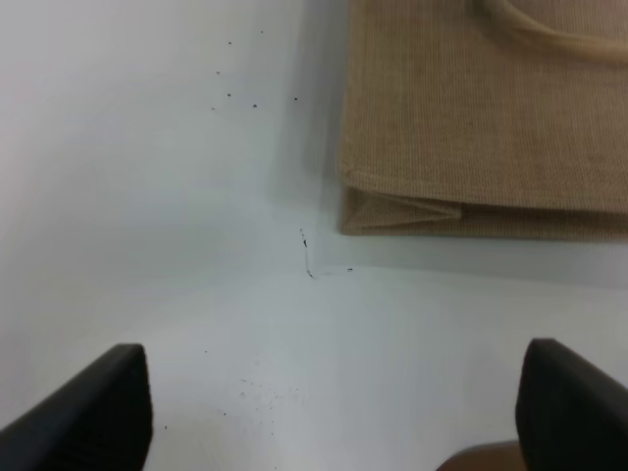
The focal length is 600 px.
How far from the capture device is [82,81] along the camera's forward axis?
49.5 cm

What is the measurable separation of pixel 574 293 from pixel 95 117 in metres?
0.378

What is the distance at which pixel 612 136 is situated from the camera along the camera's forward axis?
0.390 m

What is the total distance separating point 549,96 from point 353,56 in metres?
0.136

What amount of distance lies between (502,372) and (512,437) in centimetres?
3.9

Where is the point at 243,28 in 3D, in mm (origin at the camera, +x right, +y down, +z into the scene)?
(-63, -178, 530)

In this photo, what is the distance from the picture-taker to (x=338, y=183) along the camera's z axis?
1.459ft

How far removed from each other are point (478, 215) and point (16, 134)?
0.351 m

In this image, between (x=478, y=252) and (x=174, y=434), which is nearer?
(x=174, y=434)

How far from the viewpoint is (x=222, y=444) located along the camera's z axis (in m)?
0.349

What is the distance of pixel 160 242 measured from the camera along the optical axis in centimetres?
41.6

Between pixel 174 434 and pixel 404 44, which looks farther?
pixel 404 44

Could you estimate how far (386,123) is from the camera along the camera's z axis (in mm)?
391

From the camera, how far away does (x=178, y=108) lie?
0.481 metres

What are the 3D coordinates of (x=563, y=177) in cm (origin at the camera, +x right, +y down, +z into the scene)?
(15.4, -3.3, 37.3)

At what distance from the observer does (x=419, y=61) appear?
0.422 m

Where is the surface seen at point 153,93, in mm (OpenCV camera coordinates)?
(-132, -112, 489)

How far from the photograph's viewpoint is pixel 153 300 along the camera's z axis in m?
0.393

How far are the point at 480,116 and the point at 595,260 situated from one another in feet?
0.423

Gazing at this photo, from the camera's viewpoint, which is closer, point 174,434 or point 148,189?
point 174,434

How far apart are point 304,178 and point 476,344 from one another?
0.170 metres
